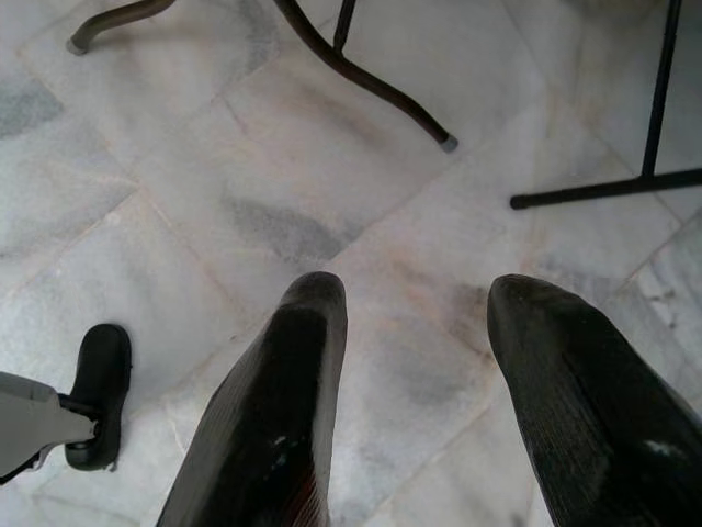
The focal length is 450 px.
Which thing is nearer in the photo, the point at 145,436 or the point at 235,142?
the point at 145,436

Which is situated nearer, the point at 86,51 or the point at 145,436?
the point at 145,436

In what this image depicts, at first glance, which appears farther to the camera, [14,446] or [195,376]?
[195,376]

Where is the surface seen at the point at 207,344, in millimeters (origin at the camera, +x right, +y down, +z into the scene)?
(-205, 123, 636)

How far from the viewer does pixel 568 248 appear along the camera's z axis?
2.287 ft

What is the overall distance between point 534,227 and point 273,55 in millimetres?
508

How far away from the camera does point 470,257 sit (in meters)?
0.684

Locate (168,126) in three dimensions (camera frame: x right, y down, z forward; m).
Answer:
(-0.286, -0.207, 0.691)

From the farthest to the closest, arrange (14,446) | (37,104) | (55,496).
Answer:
(37,104) > (55,496) > (14,446)

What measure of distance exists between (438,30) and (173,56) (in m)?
0.456

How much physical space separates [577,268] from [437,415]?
0.319m

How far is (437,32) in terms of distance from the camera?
0.779 m

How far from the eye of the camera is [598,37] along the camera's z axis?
2.752 ft

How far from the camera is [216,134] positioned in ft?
2.274

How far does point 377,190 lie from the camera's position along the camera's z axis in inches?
27.31

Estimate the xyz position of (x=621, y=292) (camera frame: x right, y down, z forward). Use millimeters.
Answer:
(428, 53, 690)

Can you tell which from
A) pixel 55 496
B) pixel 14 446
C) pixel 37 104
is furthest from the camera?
pixel 37 104

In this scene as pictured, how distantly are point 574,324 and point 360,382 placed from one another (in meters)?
0.597

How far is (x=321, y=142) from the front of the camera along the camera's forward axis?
0.702m

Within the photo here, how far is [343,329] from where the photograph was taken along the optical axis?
94mm

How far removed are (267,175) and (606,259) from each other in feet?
1.815

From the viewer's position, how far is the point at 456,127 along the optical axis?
725 mm

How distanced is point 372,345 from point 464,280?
0.173 m
